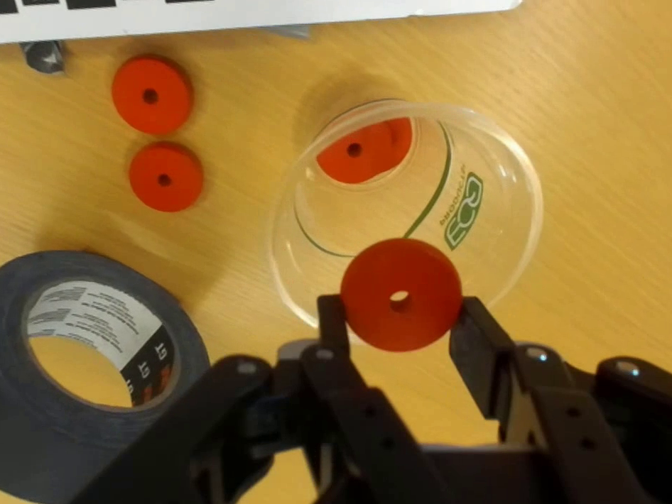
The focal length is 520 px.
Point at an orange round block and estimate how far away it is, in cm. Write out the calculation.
Location: (393, 309)
Edge pixels: (387, 240), (416, 348)
Apparent size = √((416 - 387)² + (348 - 240)²) = 112 px
Physical size ≈ 3.7 cm
Distance from the camera = focal length × physical size / apparent size = 520 × 3.7 / 112 = 17.2 cm
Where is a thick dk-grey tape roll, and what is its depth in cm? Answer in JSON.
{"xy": [36, 439], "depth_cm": 20.9}
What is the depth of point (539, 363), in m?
0.122
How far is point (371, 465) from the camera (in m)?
0.083
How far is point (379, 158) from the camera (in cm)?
25.8
